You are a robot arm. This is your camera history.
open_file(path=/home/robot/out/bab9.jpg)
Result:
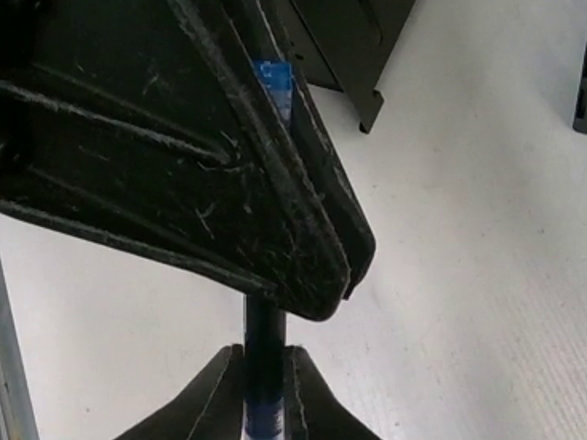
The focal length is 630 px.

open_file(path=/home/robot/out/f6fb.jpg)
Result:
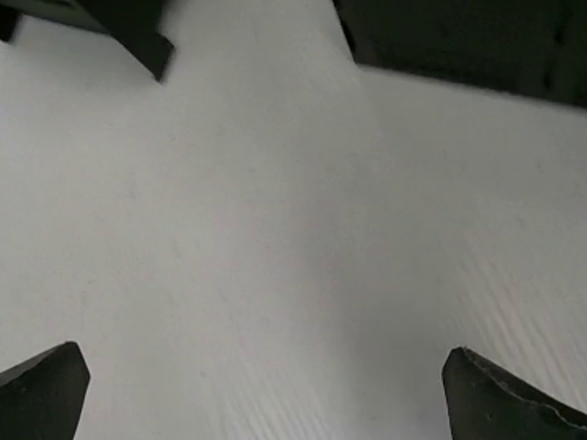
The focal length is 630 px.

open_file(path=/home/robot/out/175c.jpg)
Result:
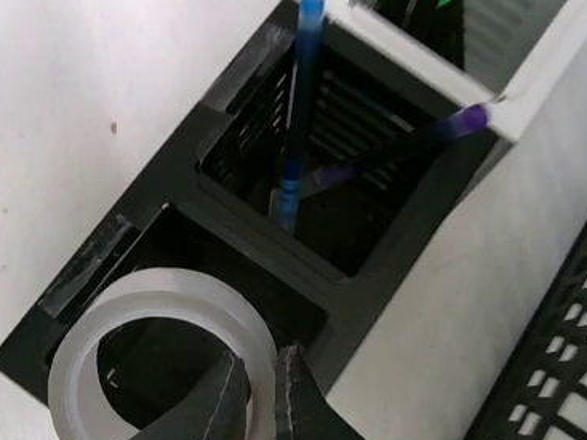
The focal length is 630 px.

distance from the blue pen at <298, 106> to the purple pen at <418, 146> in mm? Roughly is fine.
Approximately 55 millimeters.
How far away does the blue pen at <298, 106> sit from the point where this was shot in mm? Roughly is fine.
Approximately 280 millimeters.
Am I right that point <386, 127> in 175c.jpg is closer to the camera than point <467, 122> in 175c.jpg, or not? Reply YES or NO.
NO.
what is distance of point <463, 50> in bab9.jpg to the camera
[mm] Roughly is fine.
Approximately 327 millimeters.
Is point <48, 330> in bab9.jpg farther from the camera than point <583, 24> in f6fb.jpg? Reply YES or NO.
YES.
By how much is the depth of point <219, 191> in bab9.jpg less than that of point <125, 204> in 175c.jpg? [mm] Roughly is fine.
121 millimeters.
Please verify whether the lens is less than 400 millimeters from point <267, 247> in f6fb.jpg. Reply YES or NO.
YES.
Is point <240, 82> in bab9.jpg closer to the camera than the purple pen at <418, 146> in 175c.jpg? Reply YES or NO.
YES.
